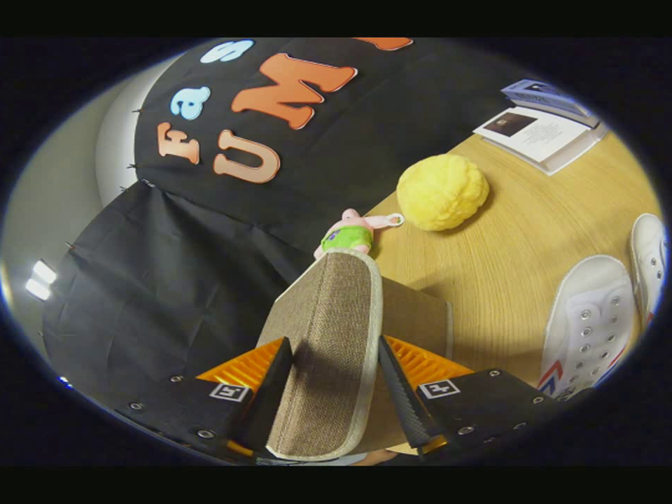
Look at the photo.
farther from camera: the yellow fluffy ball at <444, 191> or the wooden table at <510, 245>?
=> the yellow fluffy ball
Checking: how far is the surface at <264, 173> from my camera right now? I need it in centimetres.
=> 77.4 centimetres
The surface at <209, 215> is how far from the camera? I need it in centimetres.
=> 99.4 centimetres
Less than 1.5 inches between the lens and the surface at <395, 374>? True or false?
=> false
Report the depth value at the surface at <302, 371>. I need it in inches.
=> 4.8 inches
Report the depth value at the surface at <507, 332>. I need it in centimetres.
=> 17.3 centimetres
